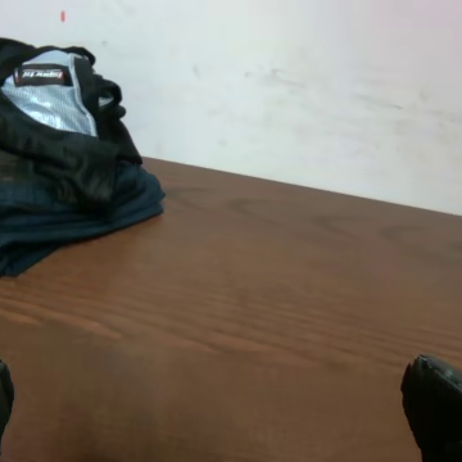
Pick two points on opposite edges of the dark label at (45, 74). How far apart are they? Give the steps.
Actual size ≈ 5.0 cm
Endpoints: (14, 75), (69, 74)
Size in the image = √((69 - 14)² + (75 - 74)²) = 55 px
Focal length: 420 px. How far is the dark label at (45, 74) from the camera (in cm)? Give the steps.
Distance = focal length × actual size / size in the image = 420 × 5.0 / 55 = 38.2 cm
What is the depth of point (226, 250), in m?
0.444
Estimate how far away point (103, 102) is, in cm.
42.5
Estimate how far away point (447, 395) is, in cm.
7.9
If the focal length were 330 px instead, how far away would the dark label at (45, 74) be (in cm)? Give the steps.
Distance = focal length × actual size / size in the image = 330 × 5.0 / 55 = 30.0 cm
